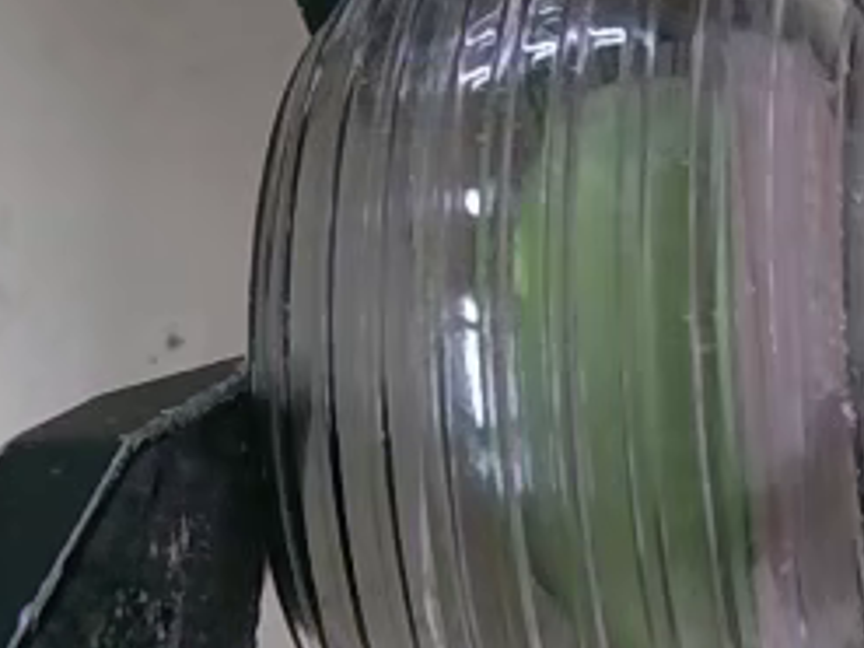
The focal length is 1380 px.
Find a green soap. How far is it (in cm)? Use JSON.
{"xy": [627, 418], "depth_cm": 8.6}
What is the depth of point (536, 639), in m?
0.088
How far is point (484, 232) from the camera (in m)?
0.089
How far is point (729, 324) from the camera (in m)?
0.087
